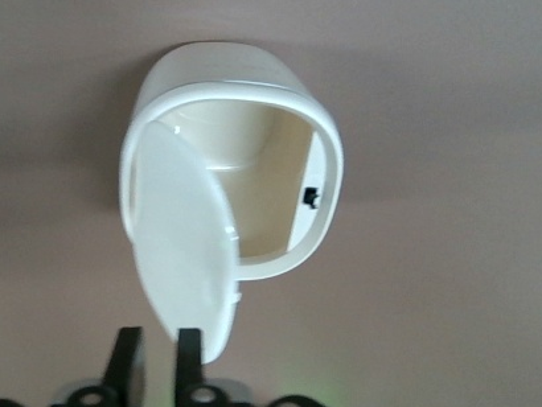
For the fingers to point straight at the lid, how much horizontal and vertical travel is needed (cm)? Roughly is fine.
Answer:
0 centimetres right / 1 centimetre up
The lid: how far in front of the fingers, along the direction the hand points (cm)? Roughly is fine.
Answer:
12 centimetres
